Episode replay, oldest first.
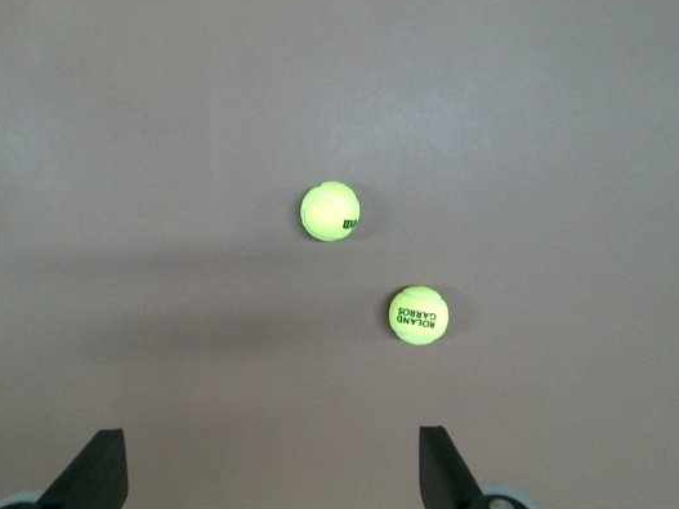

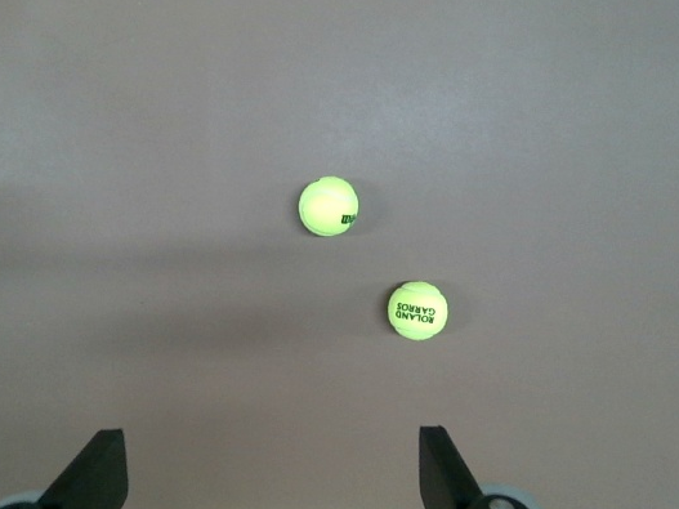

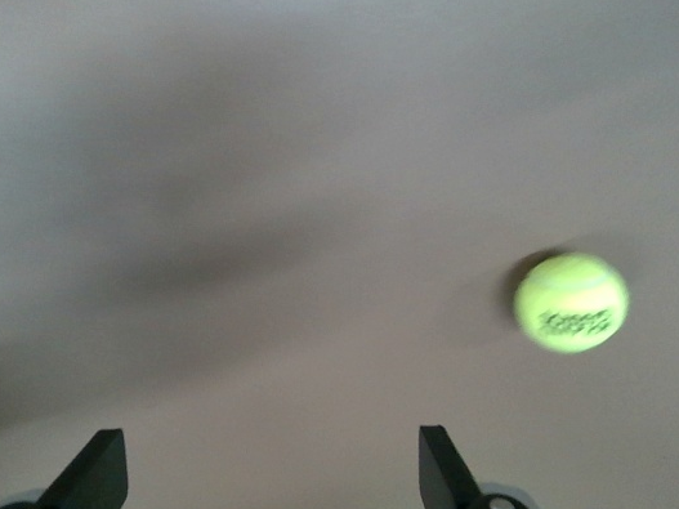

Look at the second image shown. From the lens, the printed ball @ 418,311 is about fifty-six centimetres away.
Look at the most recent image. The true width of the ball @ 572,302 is seven centimetres.
